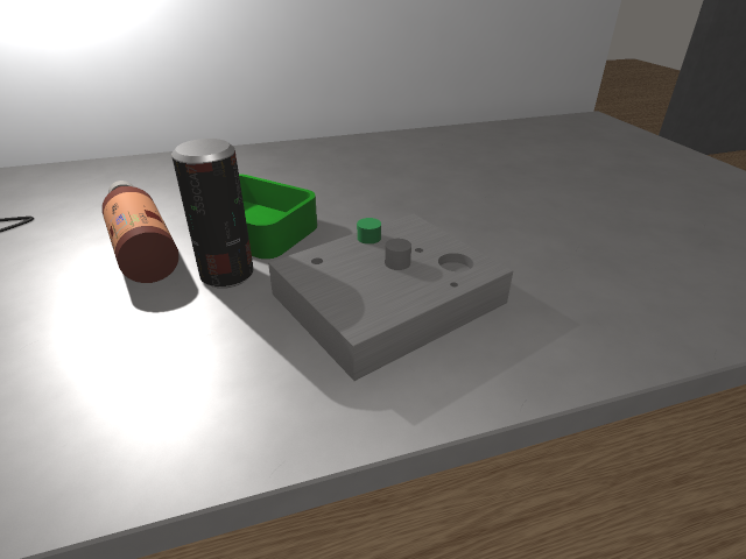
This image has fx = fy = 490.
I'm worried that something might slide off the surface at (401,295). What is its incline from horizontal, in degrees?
0 deg

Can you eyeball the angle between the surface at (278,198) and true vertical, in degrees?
0 deg

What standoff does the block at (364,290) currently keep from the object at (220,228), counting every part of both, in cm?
3.4 centimeters

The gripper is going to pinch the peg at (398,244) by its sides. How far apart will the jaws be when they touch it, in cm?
2.4 centimeters

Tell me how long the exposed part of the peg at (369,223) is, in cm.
1.7 centimeters

